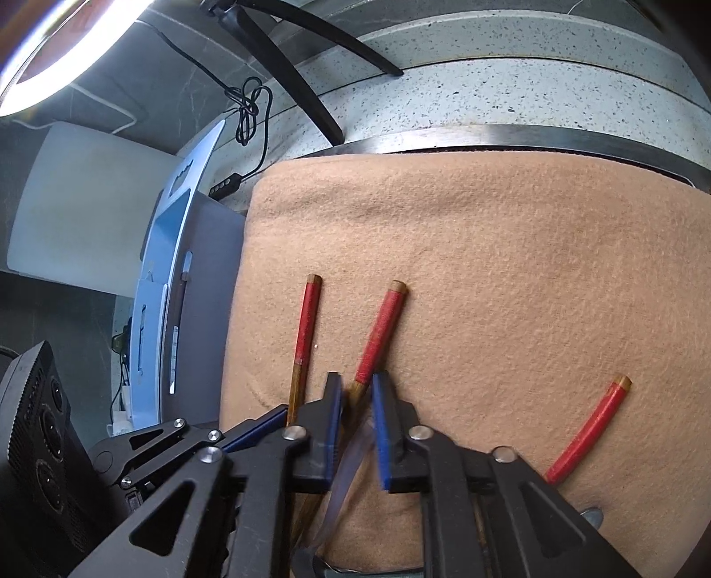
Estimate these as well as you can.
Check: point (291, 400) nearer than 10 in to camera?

Yes.

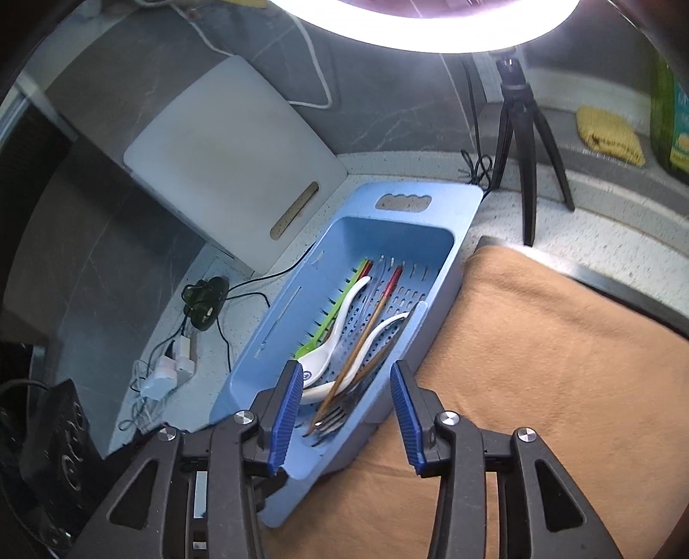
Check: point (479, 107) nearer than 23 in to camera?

Yes.

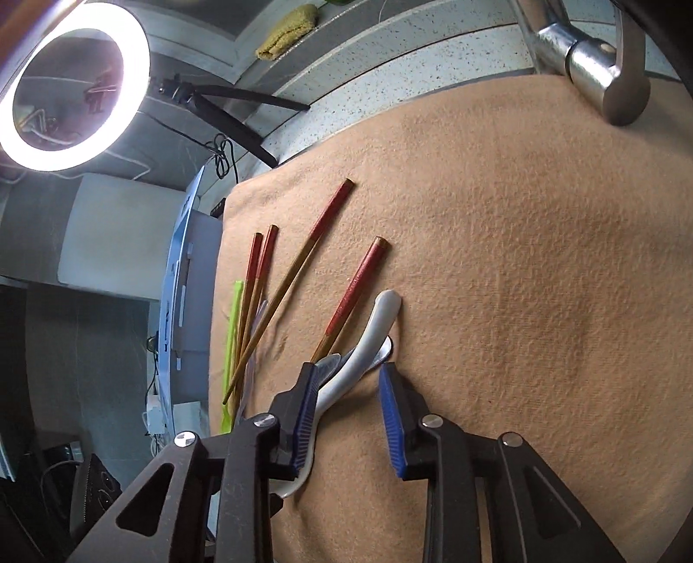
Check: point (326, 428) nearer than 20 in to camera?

Yes.

